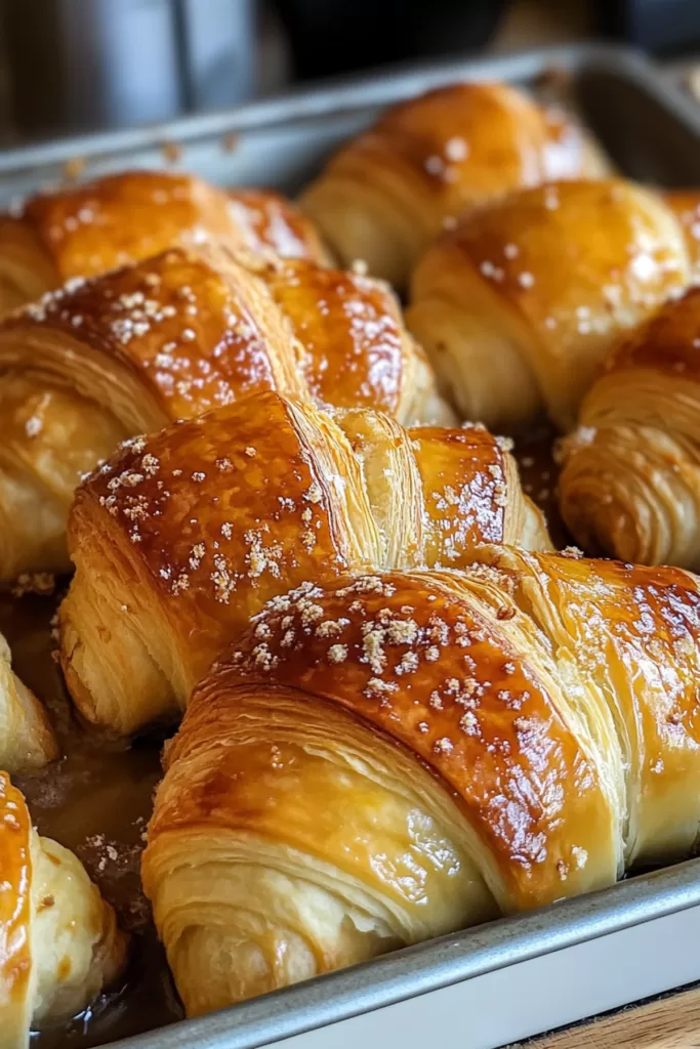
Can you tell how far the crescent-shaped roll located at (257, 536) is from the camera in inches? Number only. 15
